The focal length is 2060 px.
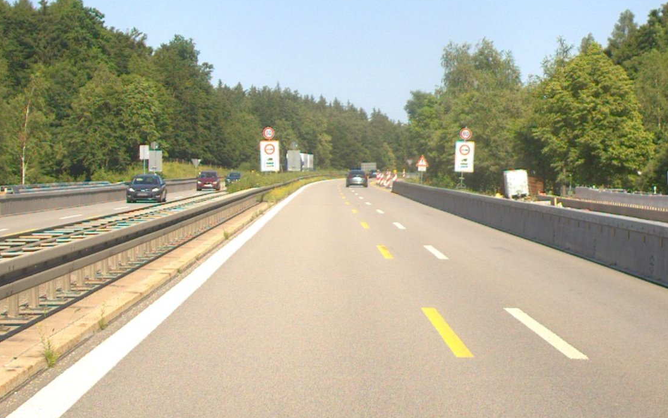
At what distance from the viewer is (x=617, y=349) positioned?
16.9 m

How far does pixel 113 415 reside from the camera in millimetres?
12122

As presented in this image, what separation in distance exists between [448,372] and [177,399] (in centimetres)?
260

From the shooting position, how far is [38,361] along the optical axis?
14513 millimetres

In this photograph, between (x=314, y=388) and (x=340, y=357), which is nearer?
(x=314, y=388)

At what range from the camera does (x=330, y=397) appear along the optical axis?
43.5 feet

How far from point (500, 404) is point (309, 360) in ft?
9.98

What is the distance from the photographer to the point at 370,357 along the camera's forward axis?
16.0 meters

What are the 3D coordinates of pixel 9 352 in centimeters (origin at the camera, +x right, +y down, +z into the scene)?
(-240, 105, 1520)

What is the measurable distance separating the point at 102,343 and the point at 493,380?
3.84 metres

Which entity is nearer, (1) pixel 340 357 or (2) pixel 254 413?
(2) pixel 254 413

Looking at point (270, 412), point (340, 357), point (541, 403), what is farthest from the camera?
point (340, 357)

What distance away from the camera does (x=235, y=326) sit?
18783mm

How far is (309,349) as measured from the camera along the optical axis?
16641 mm

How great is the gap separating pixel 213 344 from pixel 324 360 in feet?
5.24

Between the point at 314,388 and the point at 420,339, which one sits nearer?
the point at 314,388

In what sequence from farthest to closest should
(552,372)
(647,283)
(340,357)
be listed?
(647,283) → (340,357) → (552,372)

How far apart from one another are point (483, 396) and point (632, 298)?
1069 cm

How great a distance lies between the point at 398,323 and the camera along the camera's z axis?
1962cm

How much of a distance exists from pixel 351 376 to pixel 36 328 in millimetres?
3838

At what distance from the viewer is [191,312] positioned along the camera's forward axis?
802 inches

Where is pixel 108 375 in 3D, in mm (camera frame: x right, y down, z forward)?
(-1571, 1155, 14390)

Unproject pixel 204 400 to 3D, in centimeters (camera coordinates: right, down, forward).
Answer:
(-82, 121, 1313)
